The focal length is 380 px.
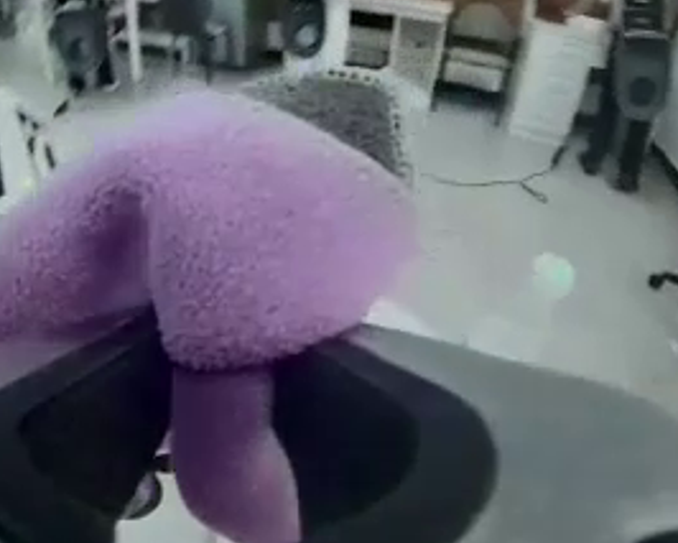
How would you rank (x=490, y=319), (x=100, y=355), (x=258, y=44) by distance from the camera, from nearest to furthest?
(x=100, y=355) < (x=490, y=319) < (x=258, y=44)

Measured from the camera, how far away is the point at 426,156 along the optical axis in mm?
2233

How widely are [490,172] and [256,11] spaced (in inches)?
89.26

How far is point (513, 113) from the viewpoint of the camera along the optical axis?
2.50 meters

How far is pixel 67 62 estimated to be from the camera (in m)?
1.80

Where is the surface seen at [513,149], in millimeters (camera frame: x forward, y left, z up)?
(2469, -1169, 716)

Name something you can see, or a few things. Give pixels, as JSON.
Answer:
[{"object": "purple cloth", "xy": [192, 233]}]

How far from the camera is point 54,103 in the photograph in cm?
200.2

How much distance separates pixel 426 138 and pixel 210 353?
2527 mm

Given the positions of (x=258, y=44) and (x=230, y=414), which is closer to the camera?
(x=230, y=414)

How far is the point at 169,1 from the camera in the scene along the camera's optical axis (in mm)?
2049

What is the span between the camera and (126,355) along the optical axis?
0.262 feet

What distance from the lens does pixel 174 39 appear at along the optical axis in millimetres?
2372

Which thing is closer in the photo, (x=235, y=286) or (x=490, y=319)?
(x=235, y=286)

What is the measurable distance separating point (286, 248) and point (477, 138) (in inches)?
107.56

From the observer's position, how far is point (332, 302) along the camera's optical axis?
87 mm

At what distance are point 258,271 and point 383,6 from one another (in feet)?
9.57

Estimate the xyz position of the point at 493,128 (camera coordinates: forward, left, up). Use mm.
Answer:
(2639, -1127, 922)
